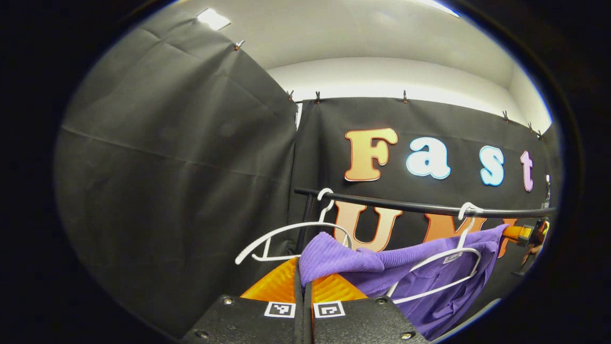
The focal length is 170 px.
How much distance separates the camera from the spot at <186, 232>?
I'd say 41.1 centimeters.
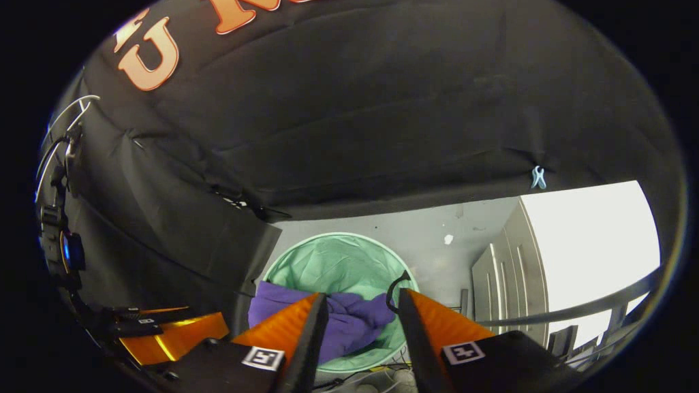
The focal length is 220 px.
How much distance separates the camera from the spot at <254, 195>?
I'd say 105.3 centimeters.
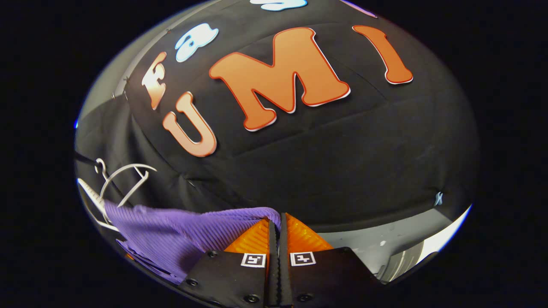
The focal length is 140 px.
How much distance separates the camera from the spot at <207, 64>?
I'd say 32.1 centimeters.
